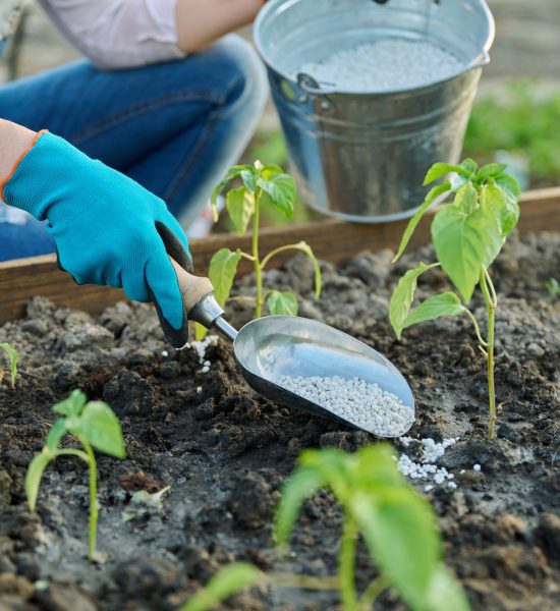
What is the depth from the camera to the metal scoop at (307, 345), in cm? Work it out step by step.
Edges: (186, 314), (415, 411)
True span across the line of sight: about 22.8 cm
Span in the image = sqrt((415 - 186)^2 + (411 - 314)^2) = 249 px
Focal length: about 2000 px
Depth = focal length * true span / span in the image = 2000 * 22.8 / 249 = 183.1 cm
